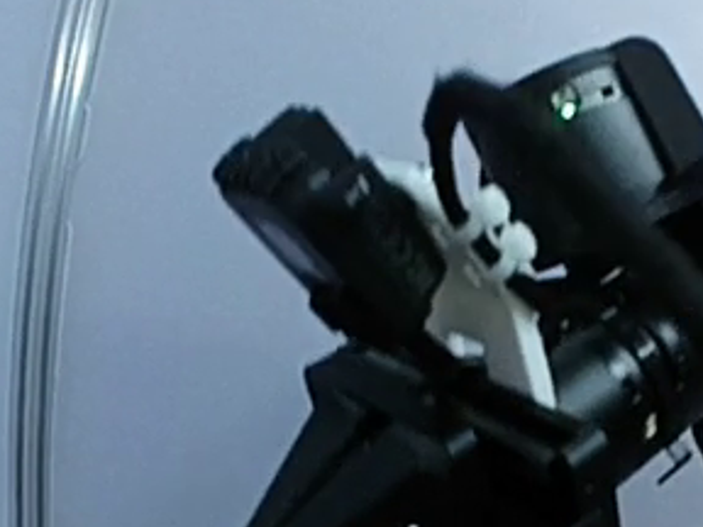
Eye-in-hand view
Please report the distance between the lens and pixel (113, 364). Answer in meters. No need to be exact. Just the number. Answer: 0.72
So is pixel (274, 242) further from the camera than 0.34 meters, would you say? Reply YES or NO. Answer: NO
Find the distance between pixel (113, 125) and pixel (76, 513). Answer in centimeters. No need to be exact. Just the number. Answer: 36
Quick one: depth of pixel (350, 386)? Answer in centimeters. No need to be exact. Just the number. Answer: 21
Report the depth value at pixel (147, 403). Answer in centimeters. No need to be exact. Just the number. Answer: 70
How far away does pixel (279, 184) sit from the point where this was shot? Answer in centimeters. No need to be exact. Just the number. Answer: 17
